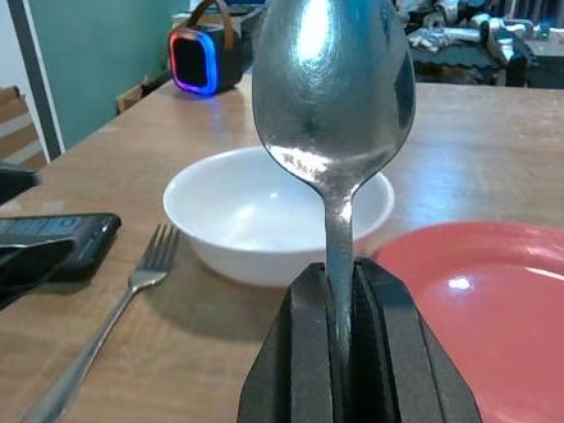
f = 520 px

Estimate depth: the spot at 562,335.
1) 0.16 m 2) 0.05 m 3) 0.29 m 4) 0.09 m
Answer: 3
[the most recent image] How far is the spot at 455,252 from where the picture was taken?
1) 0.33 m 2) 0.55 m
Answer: 1
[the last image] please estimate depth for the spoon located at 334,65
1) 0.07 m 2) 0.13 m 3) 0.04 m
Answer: 2
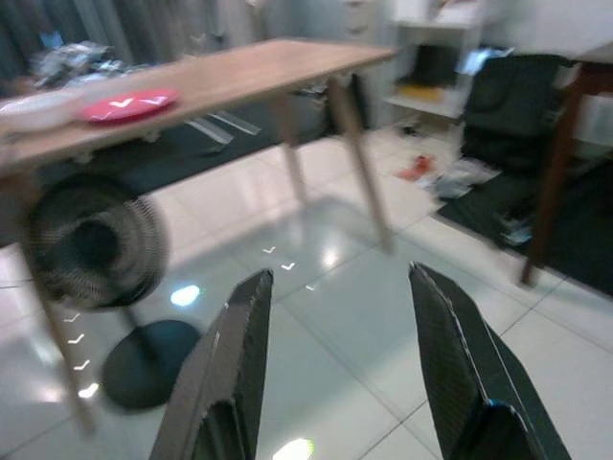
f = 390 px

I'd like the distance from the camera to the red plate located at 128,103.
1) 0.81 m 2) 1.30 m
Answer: 1
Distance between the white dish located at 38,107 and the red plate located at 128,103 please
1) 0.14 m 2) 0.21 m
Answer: 2
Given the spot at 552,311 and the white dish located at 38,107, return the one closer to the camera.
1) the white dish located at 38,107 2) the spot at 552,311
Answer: 1
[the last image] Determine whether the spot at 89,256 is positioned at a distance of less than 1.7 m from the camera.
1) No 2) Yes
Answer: 2
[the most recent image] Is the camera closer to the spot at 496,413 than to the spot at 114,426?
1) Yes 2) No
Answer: 1
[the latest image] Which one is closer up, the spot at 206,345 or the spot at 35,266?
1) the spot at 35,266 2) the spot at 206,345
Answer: 2
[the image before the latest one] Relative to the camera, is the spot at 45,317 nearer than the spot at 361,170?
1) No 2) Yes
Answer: 1
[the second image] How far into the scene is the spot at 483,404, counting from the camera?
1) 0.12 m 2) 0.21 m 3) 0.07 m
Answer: 3
